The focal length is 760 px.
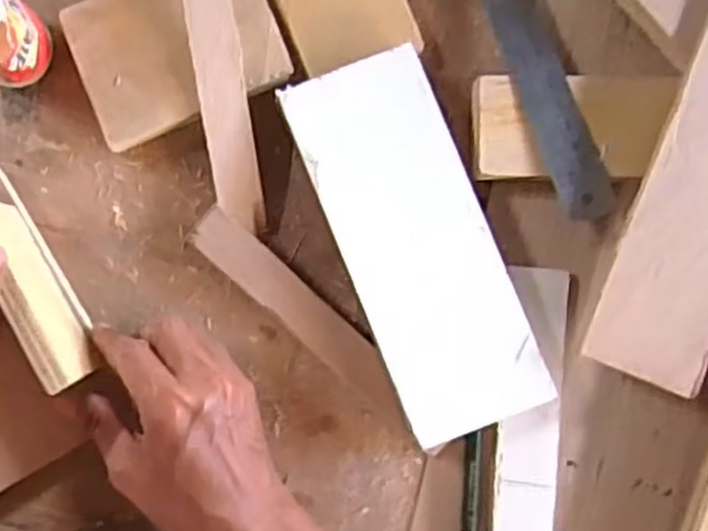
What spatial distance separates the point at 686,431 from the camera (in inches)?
16.21

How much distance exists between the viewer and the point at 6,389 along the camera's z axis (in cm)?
36.5

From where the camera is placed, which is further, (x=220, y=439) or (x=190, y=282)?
(x=190, y=282)

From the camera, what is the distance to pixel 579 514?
1.329 ft

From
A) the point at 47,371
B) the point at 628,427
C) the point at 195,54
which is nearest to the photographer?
the point at 47,371

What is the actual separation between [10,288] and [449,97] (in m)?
0.24

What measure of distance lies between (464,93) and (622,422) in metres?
0.19

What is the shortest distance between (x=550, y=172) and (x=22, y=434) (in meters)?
0.29

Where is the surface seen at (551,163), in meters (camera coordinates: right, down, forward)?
(0.095, -0.050, 0.401)

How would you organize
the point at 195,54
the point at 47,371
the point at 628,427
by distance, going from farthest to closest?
the point at 628,427, the point at 195,54, the point at 47,371

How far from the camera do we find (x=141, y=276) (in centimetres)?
39.0

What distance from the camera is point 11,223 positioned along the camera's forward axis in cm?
35.6

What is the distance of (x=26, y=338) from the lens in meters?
0.32

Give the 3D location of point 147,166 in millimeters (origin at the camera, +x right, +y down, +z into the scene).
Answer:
(-110, -53, 395)

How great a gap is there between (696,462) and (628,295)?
94 mm

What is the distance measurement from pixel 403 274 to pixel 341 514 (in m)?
0.13

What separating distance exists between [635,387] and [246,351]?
198mm

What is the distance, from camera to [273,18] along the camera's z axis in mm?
390

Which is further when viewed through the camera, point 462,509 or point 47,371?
point 462,509

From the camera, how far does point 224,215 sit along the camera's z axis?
0.39 metres

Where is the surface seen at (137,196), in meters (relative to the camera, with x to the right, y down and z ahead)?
(-0.115, -0.037, 0.394)

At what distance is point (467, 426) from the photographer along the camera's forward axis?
0.39 metres
